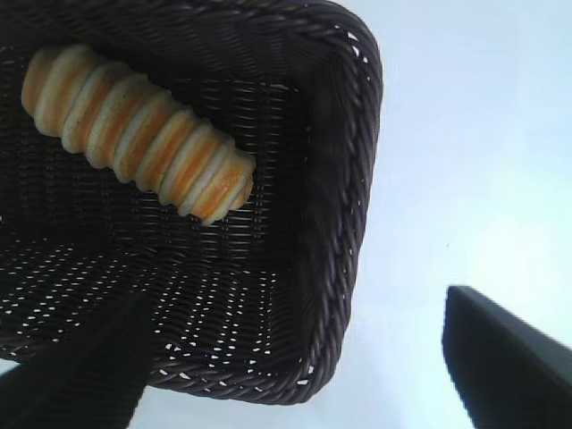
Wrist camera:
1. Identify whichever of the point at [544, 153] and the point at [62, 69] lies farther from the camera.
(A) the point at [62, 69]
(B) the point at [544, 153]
(B)
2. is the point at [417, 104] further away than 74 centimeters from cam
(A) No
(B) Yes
(A)
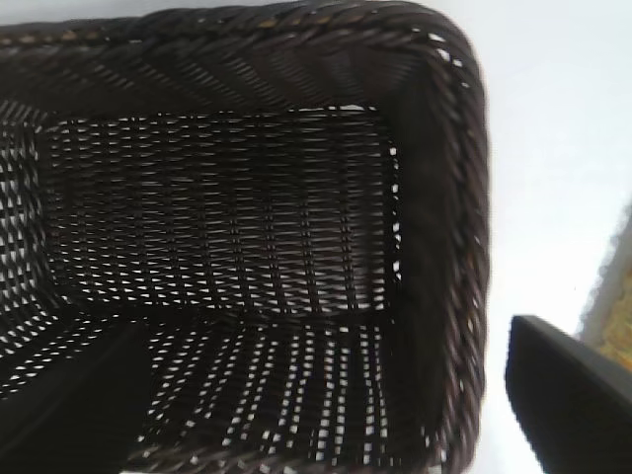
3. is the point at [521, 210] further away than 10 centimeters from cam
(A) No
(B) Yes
(B)
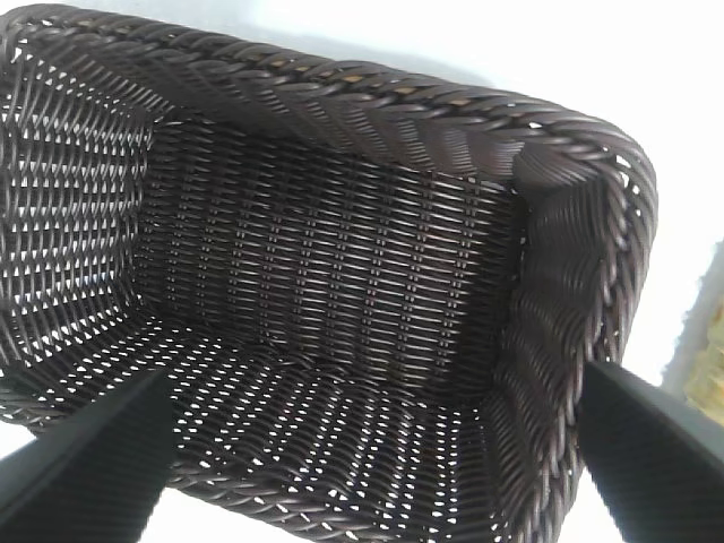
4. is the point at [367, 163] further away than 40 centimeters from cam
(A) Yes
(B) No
(B)
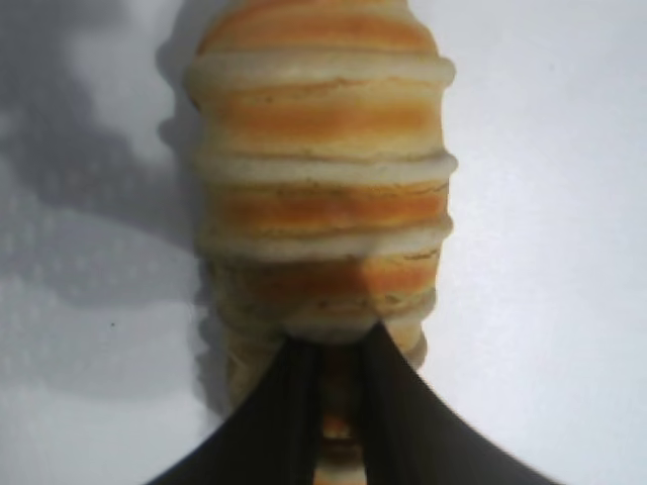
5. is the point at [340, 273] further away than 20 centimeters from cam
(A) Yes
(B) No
(B)
